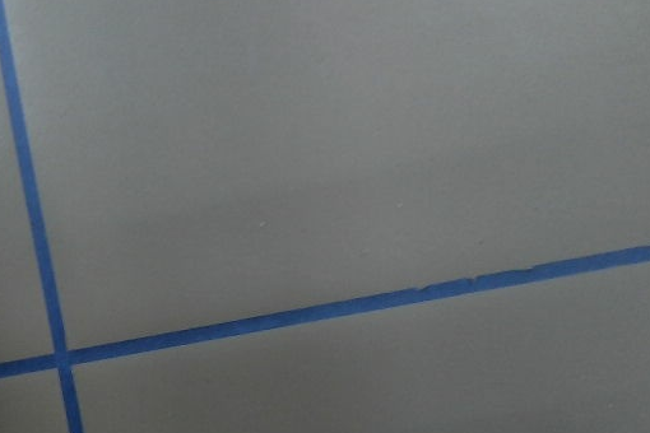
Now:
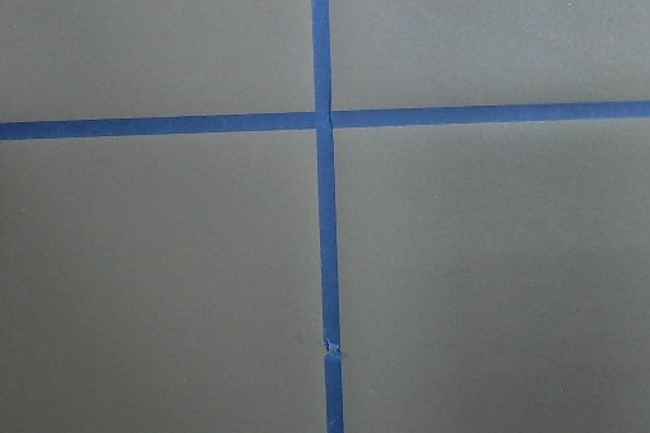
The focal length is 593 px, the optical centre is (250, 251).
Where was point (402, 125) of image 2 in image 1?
[134, 351]
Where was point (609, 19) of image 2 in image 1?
[308, 226]
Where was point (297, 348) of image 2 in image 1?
out of view
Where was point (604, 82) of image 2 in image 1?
[313, 284]
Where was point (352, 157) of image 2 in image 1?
[95, 385]
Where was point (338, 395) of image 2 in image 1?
out of view
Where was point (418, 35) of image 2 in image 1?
[136, 269]
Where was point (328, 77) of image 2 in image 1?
[63, 318]
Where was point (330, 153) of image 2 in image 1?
[75, 385]
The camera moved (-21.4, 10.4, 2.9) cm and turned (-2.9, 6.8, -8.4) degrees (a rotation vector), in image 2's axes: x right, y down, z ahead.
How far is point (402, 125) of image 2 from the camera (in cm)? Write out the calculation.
Same point in image 1: (134, 351)
Lens distortion: small
Corrected for the turn = (134, 351) rotated by (2.9, -6.8, 8.4) degrees = (48, 299)
Parallax in x = 48 − 402 = -354 px
Pixels from centre = 48 − 250 = -202 px
Depth = (focal length × move right − pixels from centre × move ahead) ÷ parallax = (593 × (-21.4) − (-202) × 2.9) ÷ (-354) = (-12690.2 − (-585.8)) ÷ (-354) = -12104.4 ÷ (-354) = 34.2 cm
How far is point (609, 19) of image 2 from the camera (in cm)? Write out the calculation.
Same point in image 1: (308, 226)
Lens distortion: small
Corrected for the turn = (308, 226) rotated by (2.9, -6.8, 8.4) degrees = (243, 200)
Parallax in x = 243 − 609 = -366 px
Pixels from centre = 243 − 250 = -7 px
Depth = (focal length × move right − pixels from centre × move ahead) ÷ parallax = (593 × (-21.4) − (-7) × 2.9) ÷ (-366) = (-12690.2 − (-20.3)) ÷ (-366) = -12669.9 ÷ (-366) = 34.6 cm
